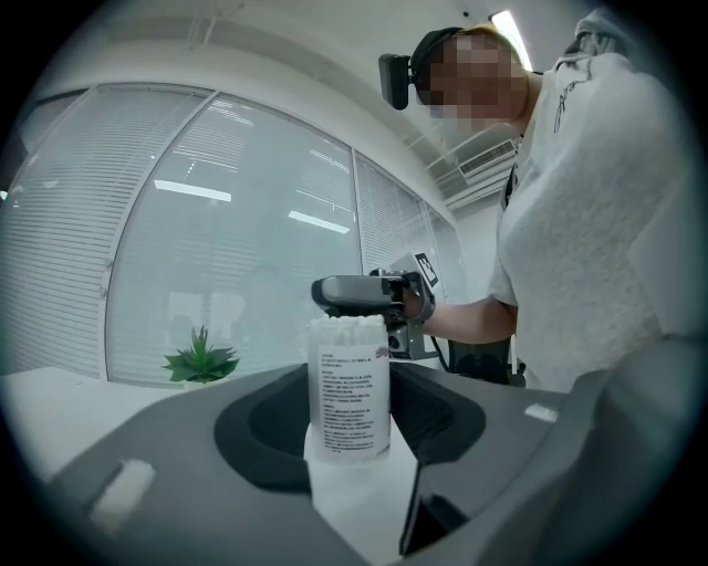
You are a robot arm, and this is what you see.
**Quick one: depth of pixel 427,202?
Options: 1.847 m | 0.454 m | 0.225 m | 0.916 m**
1.847 m

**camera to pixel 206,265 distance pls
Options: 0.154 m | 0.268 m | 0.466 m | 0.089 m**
0.466 m

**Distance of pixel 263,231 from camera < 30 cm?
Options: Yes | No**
No

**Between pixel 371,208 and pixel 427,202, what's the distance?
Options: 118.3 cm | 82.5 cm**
118.3 cm

